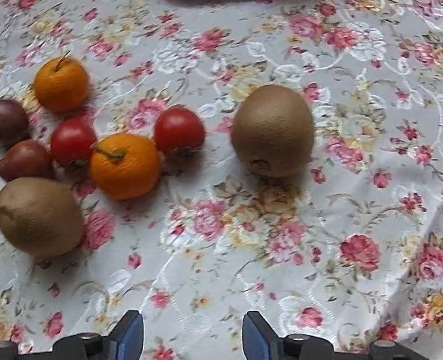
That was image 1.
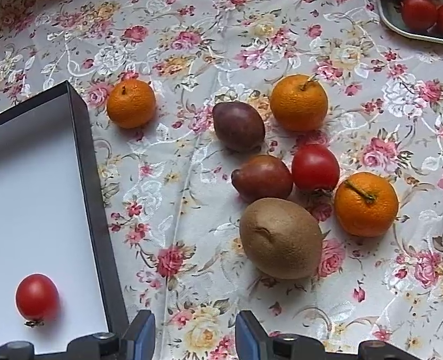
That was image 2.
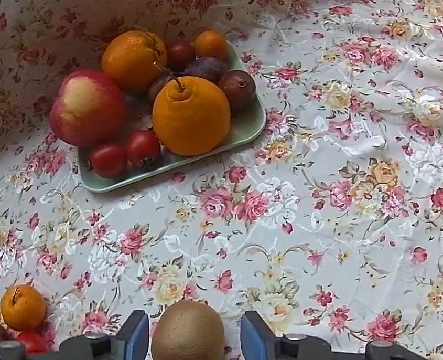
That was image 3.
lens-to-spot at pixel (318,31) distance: 42 cm.
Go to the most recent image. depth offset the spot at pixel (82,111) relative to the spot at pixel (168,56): -6 cm.
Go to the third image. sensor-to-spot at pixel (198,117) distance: 32 cm.
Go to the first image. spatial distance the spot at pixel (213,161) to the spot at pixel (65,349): 19 cm.
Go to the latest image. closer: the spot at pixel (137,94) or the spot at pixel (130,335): The spot at pixel (130,335).
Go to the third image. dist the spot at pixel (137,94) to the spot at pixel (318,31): 21 cm.
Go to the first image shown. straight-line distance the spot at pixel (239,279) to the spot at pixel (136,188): 8 cm.
